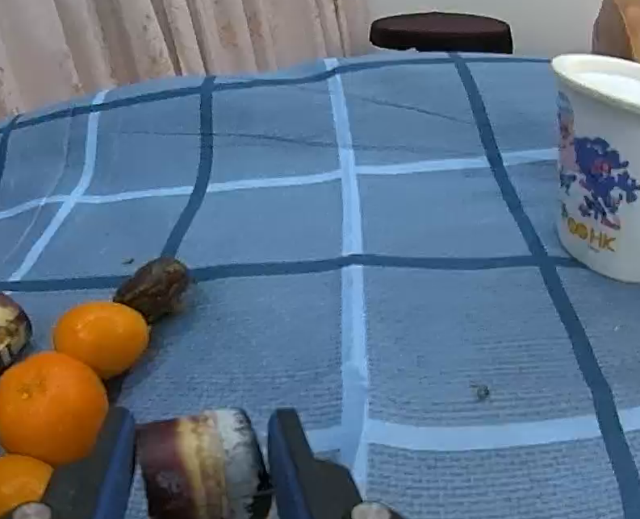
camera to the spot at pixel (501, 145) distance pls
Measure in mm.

331 millimetres

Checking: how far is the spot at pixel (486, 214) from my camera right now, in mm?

284 millimetres

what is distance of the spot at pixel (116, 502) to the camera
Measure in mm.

80 millimetres

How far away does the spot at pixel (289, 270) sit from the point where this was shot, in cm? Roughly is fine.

25 centimetres

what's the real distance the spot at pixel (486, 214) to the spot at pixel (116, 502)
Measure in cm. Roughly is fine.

26 centimetres

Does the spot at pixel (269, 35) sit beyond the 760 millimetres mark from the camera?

Yes

